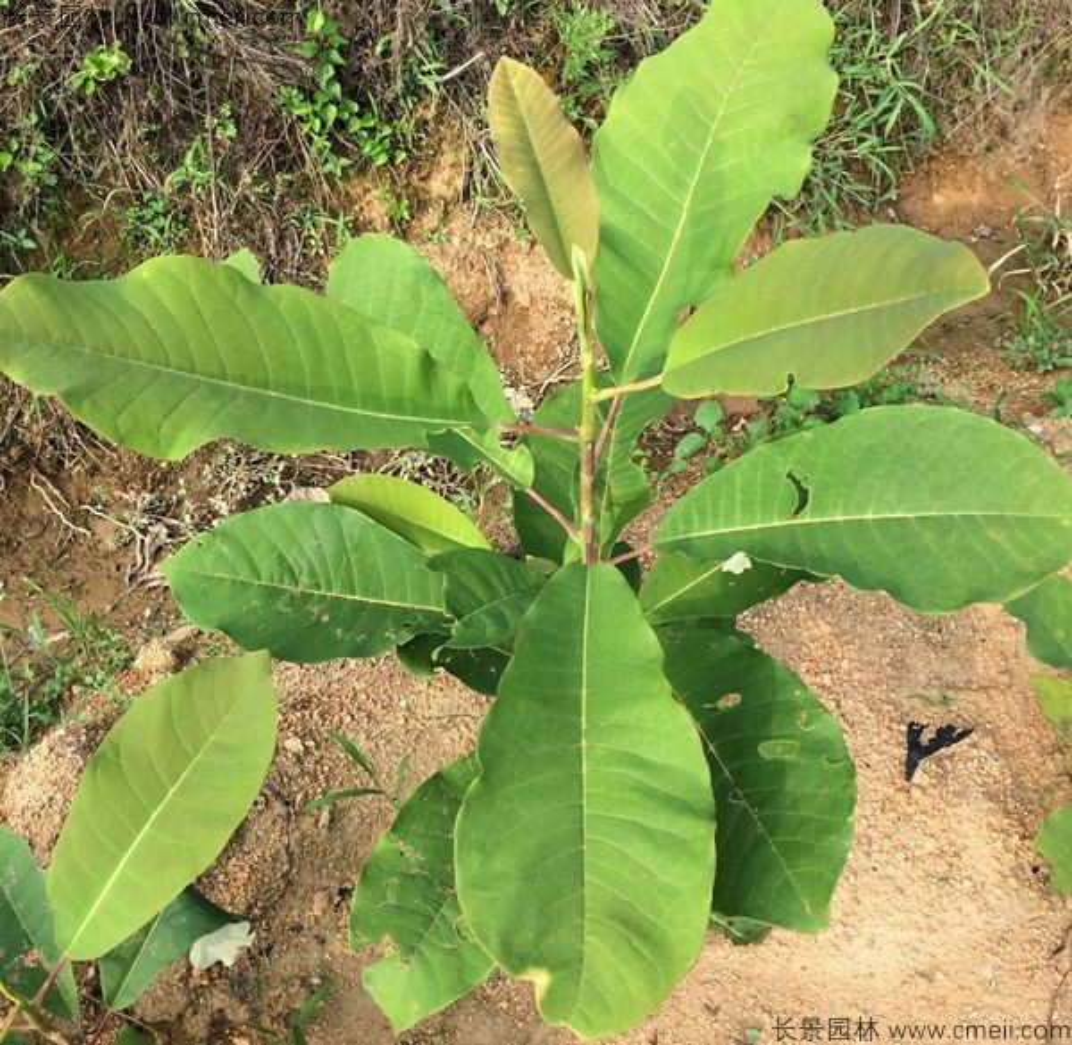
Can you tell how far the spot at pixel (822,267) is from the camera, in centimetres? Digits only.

88.4

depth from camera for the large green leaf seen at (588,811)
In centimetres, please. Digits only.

93.0

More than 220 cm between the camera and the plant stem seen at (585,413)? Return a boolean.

false

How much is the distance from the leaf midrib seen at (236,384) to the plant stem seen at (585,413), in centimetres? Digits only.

22.9

